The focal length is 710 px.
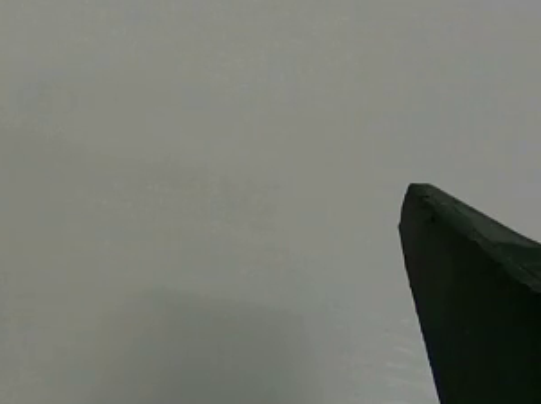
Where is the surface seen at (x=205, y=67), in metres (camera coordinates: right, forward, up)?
(-0.025, 0.267, 0.052)

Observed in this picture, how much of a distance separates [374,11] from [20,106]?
0.14m

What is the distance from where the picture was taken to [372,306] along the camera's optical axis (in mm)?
227

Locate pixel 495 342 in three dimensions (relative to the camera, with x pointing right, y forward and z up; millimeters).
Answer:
(32, 106, -20)

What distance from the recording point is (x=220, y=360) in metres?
0.22

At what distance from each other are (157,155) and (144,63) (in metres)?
0.04

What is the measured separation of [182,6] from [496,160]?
0.444 feet

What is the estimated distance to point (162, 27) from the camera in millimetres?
275

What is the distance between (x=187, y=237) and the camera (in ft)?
0.78

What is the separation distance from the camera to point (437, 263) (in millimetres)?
130

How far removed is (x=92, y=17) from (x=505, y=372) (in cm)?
22.7

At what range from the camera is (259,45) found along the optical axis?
27.1cm

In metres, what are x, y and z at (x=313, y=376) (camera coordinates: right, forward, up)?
(0.012, 0.218, -0.051)

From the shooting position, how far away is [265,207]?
0.794 ft

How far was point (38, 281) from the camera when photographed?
0.23m

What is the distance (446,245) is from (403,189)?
121 mm

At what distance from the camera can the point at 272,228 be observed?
0.24m

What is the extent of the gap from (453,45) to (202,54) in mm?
97
